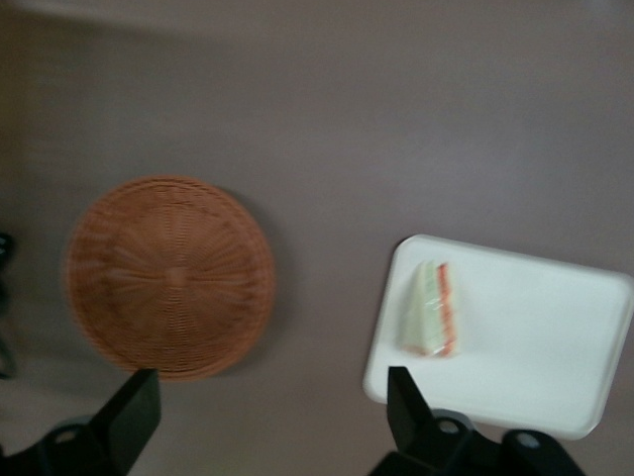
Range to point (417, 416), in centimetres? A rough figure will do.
12
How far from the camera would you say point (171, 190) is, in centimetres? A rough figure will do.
55
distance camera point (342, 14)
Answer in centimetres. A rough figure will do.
56
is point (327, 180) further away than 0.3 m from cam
Yes
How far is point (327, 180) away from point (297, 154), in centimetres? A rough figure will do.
6
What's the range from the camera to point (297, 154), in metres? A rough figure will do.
0.58
